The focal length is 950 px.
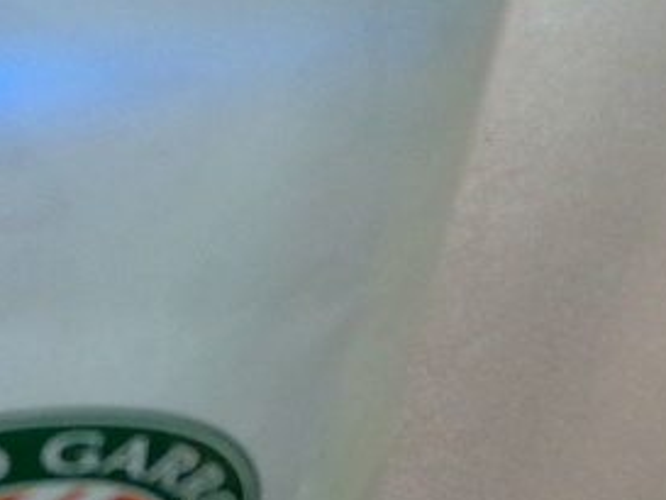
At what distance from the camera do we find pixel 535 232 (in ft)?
0.919

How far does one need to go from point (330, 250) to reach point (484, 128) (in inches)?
9.11

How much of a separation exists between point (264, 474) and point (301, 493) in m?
0.014

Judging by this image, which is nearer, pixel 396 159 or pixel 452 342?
pixel 396 159

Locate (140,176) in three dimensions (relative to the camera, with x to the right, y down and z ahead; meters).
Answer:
(-0.012, -0.004, 0.057)

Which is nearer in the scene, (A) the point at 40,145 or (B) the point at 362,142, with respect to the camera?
(A) the point at 40,145

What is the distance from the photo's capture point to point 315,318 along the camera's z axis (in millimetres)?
81

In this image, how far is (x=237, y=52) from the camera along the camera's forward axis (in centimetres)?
6.1

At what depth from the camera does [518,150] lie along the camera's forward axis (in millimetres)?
310

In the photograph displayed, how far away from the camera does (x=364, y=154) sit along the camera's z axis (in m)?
0.096

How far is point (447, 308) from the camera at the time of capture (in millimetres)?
252

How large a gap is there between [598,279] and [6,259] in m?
0.232

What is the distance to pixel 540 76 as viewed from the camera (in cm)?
34.6

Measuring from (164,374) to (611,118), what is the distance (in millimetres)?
290

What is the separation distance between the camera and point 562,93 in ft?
1.111

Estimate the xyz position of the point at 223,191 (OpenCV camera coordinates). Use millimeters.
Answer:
(-7, -4, 62)

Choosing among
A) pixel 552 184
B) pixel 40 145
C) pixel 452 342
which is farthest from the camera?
pixel 552 184
